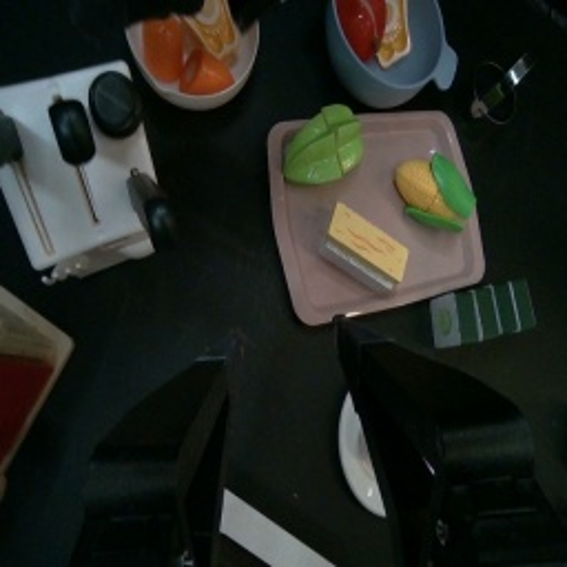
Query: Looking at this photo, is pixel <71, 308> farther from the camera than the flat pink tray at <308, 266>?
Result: no
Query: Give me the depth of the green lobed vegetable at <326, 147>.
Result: 12.1 in
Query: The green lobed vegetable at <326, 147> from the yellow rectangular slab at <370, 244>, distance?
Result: 3.0 in
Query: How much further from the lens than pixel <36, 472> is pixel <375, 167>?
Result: 4.5 in
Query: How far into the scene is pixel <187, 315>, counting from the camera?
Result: 10.7 in
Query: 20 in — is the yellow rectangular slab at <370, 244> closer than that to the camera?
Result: yes
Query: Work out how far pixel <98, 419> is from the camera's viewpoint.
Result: 9.8 in
